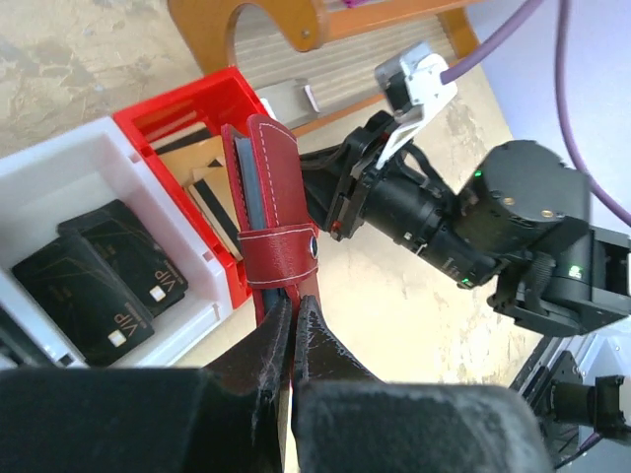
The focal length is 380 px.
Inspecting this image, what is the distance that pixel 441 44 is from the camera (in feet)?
2.18

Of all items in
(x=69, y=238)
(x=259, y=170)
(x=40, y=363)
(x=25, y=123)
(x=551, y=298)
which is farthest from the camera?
(x=25, y=123)

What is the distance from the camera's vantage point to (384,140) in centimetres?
28.1

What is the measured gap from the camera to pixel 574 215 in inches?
8.31

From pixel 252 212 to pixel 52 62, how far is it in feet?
1.04

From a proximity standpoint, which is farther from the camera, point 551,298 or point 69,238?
point 69,238

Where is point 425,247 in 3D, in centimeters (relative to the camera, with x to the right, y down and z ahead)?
(8.0, 0.6, 29.3)

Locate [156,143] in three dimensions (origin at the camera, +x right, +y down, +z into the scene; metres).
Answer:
(-0.148, -0.087, 0.343)

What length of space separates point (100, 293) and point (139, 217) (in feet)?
0.22

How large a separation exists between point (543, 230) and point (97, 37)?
15.97 inches

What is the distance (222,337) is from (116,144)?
7.65 inches

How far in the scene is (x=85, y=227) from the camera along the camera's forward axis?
0.29 m

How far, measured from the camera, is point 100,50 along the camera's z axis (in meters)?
0.35

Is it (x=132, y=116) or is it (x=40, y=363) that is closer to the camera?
(x=40, y=363)

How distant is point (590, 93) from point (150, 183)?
73.9cm

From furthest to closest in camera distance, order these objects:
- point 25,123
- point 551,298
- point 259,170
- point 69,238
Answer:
1. point 25,123
2. point 69,238
3. point 551,298
4. point 259,170

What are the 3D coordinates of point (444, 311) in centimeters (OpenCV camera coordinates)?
(17.6, 10.2, 54.3)

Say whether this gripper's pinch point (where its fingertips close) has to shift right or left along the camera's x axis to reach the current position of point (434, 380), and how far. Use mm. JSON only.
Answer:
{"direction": "right", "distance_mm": 18}

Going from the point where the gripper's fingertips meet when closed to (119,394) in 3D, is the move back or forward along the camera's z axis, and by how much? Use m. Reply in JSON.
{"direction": "back", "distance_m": 0.117}

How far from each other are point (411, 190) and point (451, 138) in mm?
393

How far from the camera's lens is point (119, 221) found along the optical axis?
308 mm

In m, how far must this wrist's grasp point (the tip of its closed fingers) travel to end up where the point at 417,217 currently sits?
0.16

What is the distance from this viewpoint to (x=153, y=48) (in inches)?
14.97

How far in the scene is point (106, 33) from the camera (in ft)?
1.18

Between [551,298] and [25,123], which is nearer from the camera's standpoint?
[551,298]

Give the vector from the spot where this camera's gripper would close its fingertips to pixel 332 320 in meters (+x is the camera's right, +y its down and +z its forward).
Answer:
(0.022, 0.067, 0.289)

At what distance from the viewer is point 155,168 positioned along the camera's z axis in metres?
0.28
